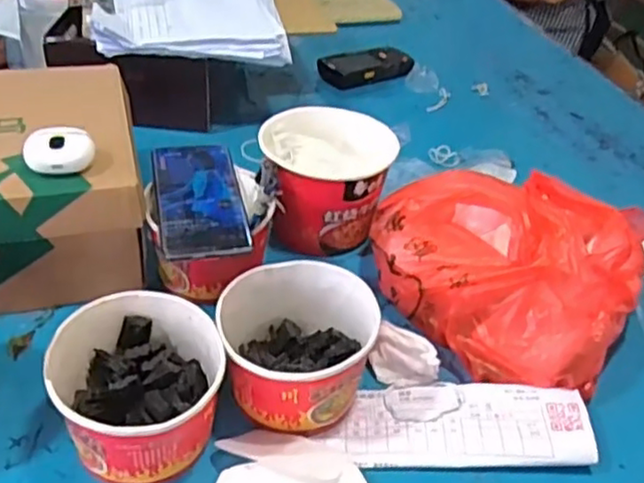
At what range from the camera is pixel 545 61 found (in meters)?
1.146

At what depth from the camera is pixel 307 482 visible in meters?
0.452

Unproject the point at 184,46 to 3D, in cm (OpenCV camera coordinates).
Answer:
(-15.7, -22.1, 77.5)

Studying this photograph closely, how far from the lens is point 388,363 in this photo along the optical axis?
0.557 metres

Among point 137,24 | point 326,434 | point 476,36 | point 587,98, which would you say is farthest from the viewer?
point 476,36

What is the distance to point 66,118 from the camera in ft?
2.039

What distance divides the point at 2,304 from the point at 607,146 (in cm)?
75.8

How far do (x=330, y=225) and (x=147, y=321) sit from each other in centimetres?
21.3

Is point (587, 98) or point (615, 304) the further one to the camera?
point (587, 98)

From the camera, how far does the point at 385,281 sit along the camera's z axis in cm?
61.3

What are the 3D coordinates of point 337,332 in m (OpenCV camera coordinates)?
(0.013, 0.074, 0.556)

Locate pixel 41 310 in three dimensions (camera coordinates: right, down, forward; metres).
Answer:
(-0.245, 0.060, 0.594)

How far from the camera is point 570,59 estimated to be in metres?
1.162

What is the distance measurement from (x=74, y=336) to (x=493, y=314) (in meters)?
0.322

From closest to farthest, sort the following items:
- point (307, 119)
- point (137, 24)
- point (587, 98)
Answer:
point (307, 119) → point (137, 24) → point (587, 98)

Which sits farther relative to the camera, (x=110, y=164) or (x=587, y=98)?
(x=587, y=98)

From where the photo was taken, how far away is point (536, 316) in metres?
0.540

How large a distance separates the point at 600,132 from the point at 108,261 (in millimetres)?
696

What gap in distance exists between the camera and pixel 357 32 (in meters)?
1.111

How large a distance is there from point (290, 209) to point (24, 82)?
0.294 metres

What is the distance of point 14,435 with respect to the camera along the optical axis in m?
0.493

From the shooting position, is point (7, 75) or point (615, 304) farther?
point (7, 75)

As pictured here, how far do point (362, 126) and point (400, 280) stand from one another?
18.1 centimetres
